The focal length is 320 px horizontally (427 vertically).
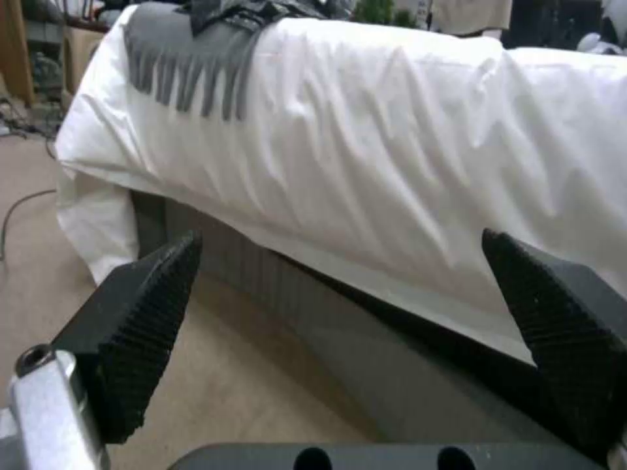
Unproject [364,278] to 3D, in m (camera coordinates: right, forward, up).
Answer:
(0.084, 0.549, -0.055)

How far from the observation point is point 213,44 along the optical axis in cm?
63.7

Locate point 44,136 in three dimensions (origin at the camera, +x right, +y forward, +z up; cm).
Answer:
(-153.1, 176.4, 42.4)

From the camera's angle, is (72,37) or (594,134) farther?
(72,37)

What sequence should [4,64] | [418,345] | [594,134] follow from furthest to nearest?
1. [4,64]
2. [418,345]
3. [594,134]

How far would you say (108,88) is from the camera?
776 mm

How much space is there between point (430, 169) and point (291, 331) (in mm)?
561

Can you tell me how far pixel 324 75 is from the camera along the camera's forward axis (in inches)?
20.43

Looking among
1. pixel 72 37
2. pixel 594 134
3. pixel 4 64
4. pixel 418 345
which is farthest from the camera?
pixel 4 64

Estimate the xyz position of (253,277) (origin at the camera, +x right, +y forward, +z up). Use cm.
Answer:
(-18.0, 91.3, -9.0)

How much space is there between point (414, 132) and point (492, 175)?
0.11 m

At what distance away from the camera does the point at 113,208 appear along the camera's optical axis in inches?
34.22

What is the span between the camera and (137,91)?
2.542 feet

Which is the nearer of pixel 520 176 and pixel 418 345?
pixel 520 176

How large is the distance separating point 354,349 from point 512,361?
296 mm

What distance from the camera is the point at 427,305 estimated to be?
493 millimetres

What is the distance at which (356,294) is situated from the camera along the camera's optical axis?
660 millimetres

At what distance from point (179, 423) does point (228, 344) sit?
0.668 feet

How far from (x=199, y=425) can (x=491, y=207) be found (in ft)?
1.95

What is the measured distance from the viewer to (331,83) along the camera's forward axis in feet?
1.68

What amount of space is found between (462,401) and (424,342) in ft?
0.31

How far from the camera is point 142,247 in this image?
0.98 meters
